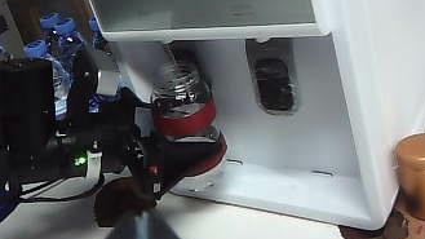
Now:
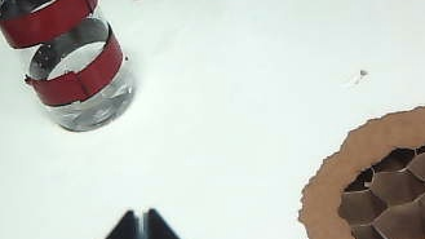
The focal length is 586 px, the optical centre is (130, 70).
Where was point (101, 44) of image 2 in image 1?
out of view
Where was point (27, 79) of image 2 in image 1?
out of view
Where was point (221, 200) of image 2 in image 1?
out of view
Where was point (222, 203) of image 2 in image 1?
out of view
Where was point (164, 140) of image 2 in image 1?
out of view
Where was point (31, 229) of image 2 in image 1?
out of view
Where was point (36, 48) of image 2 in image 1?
out of view
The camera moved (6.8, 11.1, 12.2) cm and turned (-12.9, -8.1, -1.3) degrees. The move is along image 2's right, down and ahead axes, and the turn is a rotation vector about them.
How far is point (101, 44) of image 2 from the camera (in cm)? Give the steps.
Same point in image 1: out of view, so can't triangulate
Depth: about 37.1 cm
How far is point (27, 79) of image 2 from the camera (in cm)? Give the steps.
Same point in image 1: out of view, so can't triangulate
Depth: about 39.2 cm
